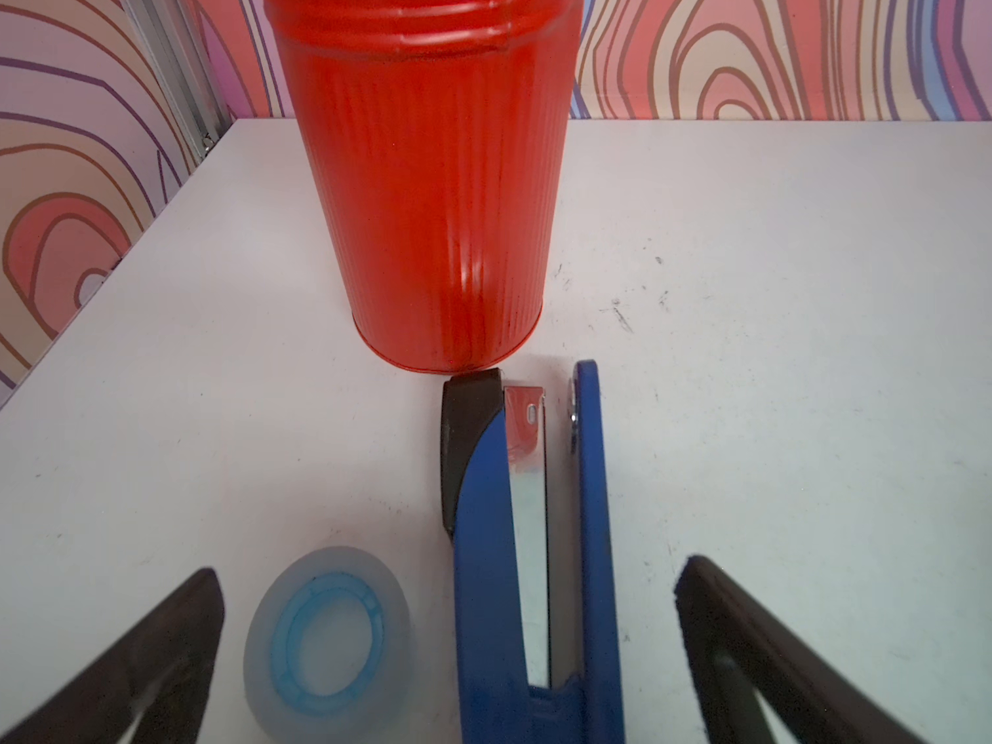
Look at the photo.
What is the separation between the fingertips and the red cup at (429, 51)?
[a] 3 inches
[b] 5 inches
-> b
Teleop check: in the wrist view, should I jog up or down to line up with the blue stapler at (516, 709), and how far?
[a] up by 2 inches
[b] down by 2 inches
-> b
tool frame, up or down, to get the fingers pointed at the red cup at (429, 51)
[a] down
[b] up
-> b
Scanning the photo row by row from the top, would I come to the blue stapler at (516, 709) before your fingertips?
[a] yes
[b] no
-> b
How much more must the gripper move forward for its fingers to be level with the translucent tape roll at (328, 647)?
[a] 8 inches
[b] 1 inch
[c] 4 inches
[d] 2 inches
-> b
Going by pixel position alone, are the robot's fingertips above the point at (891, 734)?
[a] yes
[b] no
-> a
